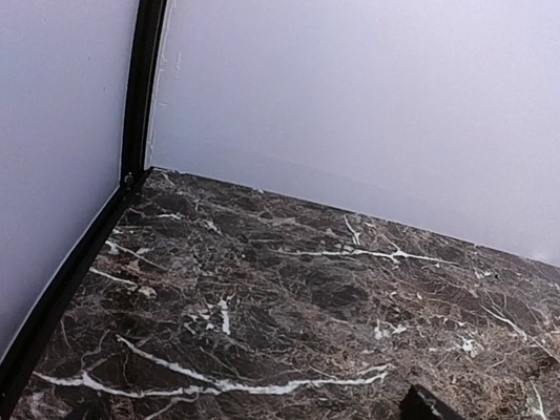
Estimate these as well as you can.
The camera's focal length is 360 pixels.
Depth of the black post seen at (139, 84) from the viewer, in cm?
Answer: Approximately 44.2 cm.
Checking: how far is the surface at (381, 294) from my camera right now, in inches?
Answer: The surface at (381, 294) sits about 15.0 in away.
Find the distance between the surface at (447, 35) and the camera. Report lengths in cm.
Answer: Roughly 43.8 cm.
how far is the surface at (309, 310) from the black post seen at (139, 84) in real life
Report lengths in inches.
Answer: About 14.2 in apart.
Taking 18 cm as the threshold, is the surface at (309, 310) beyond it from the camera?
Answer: Yes.
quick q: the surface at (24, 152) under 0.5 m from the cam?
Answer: Yes.
